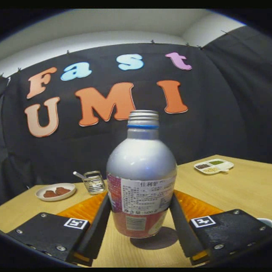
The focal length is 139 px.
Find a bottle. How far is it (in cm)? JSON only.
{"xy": [141, 176], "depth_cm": 10.3}
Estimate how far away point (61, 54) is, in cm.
81.2
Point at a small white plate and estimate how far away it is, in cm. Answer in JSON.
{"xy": [56, 192], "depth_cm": 60.2}
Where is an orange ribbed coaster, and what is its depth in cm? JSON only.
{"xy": [199, 206], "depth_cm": 9.9}
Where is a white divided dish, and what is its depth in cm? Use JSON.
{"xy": [214, 166], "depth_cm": 59.9}
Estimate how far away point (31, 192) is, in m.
0.67
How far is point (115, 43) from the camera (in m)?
0.89
